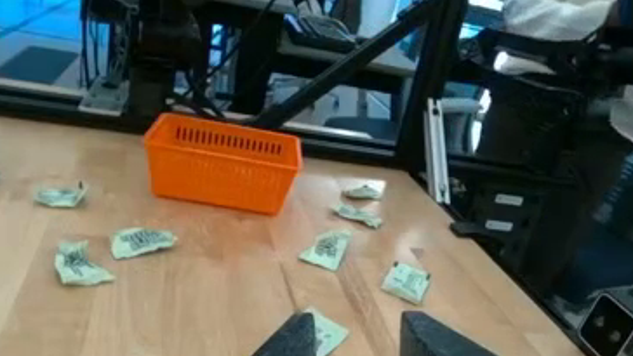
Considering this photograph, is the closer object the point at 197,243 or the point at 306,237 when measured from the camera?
the point at 197,243

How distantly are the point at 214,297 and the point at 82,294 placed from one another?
9.1 centimetres

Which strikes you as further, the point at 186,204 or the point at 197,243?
the point at 186,204

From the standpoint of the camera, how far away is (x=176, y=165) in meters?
0.536

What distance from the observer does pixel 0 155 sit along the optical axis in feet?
1.857

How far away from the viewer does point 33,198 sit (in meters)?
0.491

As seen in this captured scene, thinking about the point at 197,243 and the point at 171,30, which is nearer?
the point at 197,243

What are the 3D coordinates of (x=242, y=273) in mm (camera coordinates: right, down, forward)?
(-59, 77, 443)

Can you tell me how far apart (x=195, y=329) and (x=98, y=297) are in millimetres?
72

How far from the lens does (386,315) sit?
42.8cm

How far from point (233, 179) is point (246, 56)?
2.791 feet

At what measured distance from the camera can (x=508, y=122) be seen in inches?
35.42

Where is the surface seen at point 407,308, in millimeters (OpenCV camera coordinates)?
(73, 105, 446)

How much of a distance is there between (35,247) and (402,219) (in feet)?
1.217

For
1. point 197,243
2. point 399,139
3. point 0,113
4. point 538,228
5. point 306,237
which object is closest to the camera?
point 197,243

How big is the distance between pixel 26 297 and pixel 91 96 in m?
0.453

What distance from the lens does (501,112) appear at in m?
0.900

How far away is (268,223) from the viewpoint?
21.42 inches

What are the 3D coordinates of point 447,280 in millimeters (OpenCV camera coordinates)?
(118, 93, 506)

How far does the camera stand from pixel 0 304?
345 mm

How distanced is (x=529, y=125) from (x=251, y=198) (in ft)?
1.719

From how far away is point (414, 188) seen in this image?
0.747 metres

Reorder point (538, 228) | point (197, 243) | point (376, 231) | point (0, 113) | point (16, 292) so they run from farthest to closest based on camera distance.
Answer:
point (538, 228)
point (0, 113)
point (376, 231)
point (197, 243)
point (16, 292)
